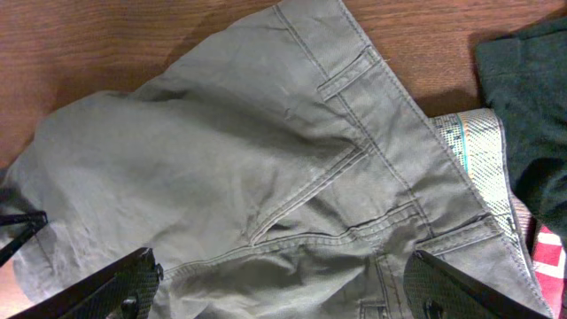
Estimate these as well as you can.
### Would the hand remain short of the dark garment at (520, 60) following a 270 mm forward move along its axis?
no

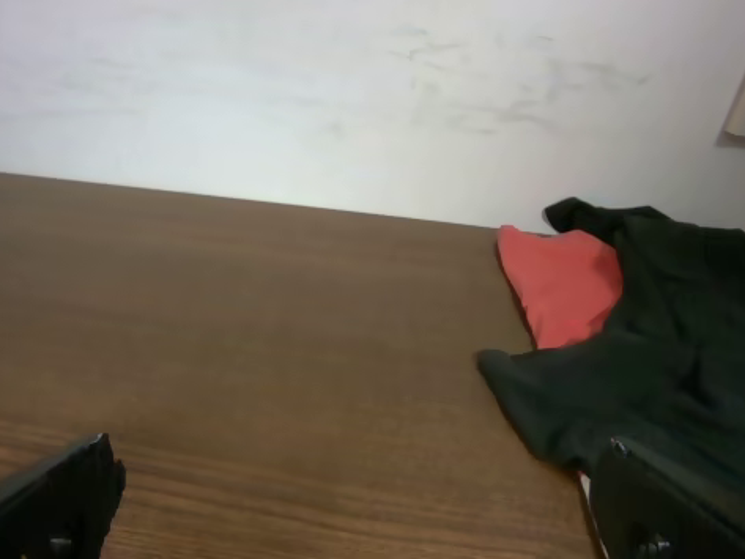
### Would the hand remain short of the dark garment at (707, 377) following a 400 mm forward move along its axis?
no

